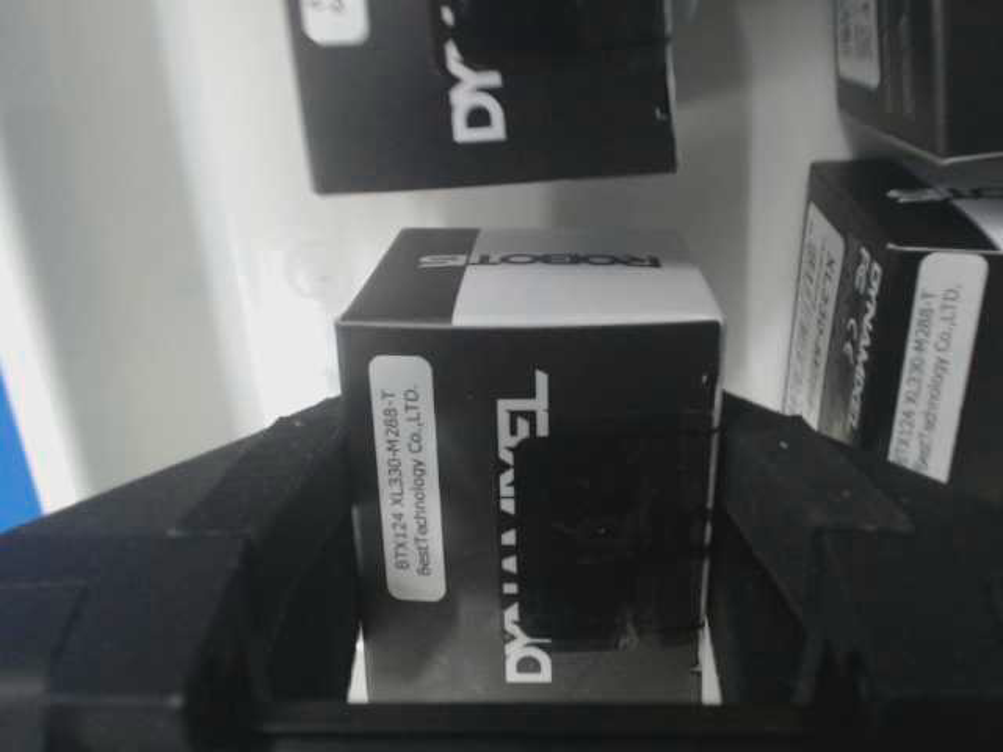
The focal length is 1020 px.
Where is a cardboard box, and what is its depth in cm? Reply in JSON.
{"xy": [401, 113], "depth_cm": 12.5}
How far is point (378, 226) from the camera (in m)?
0.187
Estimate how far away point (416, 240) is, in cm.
15.0
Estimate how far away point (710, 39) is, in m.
0.170
